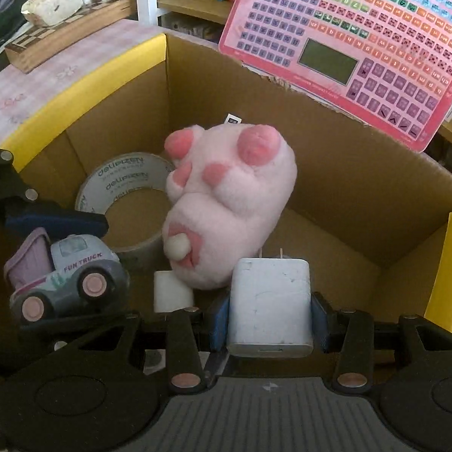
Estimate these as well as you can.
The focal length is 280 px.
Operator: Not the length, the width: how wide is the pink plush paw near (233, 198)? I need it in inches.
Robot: 2.6 in
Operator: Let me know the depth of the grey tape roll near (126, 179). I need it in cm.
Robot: 21.6 cm
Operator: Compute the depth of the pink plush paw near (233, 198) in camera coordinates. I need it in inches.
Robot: 5.8 in
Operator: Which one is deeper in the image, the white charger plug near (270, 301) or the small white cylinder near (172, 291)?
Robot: The small white cylinder
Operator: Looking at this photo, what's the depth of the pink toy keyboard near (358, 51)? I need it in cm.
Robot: 28.0 cm
